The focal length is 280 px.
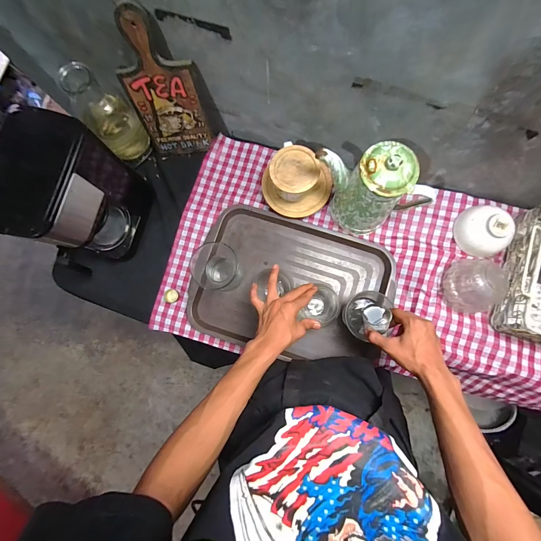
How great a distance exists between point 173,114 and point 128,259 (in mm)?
328

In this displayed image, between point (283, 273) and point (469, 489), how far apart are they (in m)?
0.45

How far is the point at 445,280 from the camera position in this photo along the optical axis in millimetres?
574

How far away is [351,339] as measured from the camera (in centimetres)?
60.6

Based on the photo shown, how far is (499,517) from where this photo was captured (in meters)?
0.29

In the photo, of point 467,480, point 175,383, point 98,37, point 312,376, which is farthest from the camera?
point 175,383

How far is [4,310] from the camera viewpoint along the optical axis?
128.1 centimetres

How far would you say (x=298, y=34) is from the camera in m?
0.39

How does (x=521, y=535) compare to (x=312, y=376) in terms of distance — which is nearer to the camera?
(x=521, y=535)

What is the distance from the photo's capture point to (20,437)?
116.3cm

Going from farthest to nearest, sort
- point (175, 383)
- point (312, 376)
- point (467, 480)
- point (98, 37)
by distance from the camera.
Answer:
point (175, 383) > point (98, 37) > point (312, 376) > point (467, 480)

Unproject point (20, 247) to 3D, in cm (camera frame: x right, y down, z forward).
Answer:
(-116.1, -10.5, 129.5)

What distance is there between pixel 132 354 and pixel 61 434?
0.42 metres

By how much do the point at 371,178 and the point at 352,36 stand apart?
0.627ft

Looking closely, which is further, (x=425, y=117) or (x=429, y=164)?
(x=429, y=164)

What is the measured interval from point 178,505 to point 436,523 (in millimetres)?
280

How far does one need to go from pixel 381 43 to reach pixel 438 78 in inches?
3.72

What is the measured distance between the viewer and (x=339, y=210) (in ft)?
1.97

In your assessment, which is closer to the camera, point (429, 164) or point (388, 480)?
point (388, 480)

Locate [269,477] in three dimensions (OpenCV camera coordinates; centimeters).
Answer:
(-0.1, 22.1, 29.8)

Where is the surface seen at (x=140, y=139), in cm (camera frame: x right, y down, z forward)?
(-30.0, -30.4, 64.5)

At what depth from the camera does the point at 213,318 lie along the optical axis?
61.9 cm

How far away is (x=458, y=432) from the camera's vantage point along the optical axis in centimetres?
35.0
